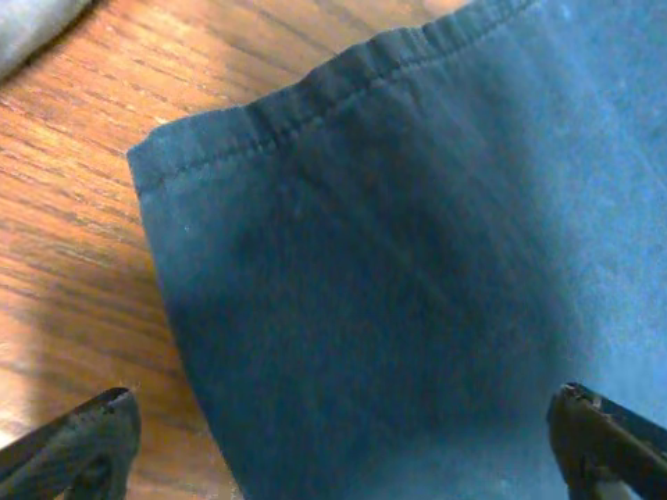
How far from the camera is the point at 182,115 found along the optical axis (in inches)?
4.75

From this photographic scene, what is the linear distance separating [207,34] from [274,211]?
5.4cm

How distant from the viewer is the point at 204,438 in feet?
0.36

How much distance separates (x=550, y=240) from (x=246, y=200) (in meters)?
0.09

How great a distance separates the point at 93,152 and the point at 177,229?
0.03 meters

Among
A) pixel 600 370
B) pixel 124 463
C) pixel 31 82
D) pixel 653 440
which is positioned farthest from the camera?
pixel 600 370

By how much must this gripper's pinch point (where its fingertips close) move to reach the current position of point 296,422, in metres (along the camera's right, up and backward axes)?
(-0.011, -0.009, -0.018)

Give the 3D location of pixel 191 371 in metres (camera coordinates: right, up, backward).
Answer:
(-0.035, -0.030, -0.110)

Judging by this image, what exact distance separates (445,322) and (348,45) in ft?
0.29

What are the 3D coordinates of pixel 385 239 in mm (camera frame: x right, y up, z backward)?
(15, 3, -126)

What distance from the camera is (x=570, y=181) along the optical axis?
14.7 centimetres

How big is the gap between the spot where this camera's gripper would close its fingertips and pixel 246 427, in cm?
2.9

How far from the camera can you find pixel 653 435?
71mm

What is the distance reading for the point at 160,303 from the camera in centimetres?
11.2

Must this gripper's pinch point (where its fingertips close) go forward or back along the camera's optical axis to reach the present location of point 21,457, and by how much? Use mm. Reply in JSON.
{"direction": "back", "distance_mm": 30}

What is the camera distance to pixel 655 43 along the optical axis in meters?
0.17

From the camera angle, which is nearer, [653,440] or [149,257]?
[653,440]

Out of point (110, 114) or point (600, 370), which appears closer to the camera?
point (110, 114)

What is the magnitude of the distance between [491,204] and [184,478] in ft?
0.37

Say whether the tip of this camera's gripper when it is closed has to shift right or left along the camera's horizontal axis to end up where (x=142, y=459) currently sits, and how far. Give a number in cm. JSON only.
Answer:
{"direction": "left", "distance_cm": 4.6}

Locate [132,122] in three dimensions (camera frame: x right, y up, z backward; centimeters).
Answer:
(-5.2, 3.3, -11.7)

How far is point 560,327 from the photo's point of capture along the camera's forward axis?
0.446 ft

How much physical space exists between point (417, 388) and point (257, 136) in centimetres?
8.0

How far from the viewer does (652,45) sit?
17.0 cm

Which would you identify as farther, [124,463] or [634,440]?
[124,463]

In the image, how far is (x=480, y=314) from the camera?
0.425 feet

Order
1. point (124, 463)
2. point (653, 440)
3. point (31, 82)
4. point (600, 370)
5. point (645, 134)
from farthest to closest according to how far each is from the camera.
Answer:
point (645, 134), point (600, 370), point (31, 82), point (124, 463), point (653, 440)
